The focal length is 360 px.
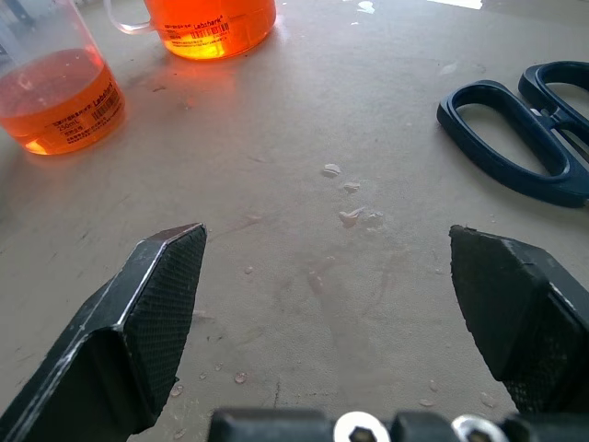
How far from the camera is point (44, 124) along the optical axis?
0.19 meters

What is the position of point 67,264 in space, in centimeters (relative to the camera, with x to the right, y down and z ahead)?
(-9.4, 1.7, 15.4)

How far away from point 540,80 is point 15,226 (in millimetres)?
260

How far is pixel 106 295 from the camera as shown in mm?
63

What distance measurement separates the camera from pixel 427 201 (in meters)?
0.16

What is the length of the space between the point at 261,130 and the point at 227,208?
0.172 ft

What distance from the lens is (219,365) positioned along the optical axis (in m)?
0.12

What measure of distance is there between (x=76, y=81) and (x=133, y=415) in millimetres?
182

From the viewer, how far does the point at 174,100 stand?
0.22 meters

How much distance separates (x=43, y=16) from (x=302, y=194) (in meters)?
0.15

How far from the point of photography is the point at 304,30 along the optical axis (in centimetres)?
24.7

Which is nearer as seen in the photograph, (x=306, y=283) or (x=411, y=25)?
(x=306, y=283)

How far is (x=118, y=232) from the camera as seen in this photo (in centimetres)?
16.2

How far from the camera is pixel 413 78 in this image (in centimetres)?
20.3

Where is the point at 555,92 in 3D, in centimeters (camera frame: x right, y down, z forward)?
(13.4, -6.7, 18.2)

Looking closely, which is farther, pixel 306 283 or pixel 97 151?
pixel 97 151

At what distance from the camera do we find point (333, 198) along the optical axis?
0.16 meters

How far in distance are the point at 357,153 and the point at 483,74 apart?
0.09 m

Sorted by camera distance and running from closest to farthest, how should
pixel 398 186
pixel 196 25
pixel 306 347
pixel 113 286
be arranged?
pixel 113 286, pixel 306 347, pixel 398 186, pixel 196 25

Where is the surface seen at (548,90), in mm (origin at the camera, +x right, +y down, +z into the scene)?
(123, -64, 172)

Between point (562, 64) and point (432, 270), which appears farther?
point (562, 64)

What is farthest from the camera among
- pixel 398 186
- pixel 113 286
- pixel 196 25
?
pixel 196 25

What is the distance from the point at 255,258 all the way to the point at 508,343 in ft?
0.32
